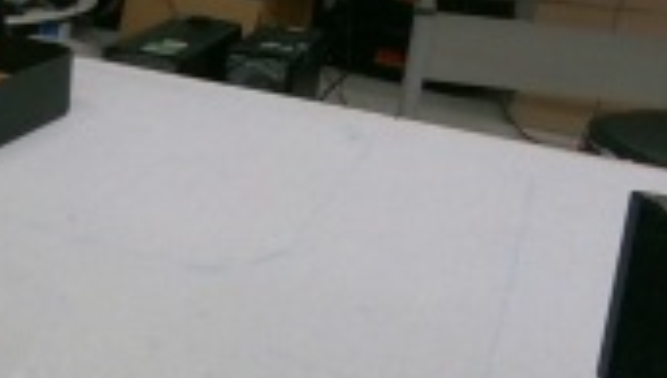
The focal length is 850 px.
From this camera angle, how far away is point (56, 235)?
0.931 feet

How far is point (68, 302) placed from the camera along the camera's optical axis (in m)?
0.24

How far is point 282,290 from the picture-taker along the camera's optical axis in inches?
10.69

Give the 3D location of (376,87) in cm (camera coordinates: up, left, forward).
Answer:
(34.1, -12.6, 296.6)

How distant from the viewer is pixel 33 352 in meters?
0.22

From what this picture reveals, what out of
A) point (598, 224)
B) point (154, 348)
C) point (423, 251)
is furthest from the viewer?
point (598, 224)

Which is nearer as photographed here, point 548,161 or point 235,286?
point 235,286

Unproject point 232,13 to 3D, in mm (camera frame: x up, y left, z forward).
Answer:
(529, 312, 2563)

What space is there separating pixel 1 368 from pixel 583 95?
72.91 inches

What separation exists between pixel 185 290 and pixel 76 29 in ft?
10.04

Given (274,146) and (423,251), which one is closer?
(423,251)

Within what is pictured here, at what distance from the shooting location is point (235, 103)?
446mm

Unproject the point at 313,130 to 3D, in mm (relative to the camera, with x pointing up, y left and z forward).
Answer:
(28, 11, 420)

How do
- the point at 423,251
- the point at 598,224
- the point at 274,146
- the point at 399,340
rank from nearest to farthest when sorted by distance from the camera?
the point at 399,340, the point at 423,251, the point at 598,224, the point at 274,146

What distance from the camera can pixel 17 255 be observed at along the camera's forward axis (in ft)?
0.87

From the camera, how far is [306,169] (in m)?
0.37

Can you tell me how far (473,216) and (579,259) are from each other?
4.2 centimetres

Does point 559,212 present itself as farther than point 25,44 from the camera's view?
No

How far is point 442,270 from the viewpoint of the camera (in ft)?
0.99

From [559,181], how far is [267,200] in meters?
0.14

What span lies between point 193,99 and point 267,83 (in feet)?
4.54

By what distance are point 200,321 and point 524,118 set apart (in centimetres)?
256.1

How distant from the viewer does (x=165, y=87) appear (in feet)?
1.52
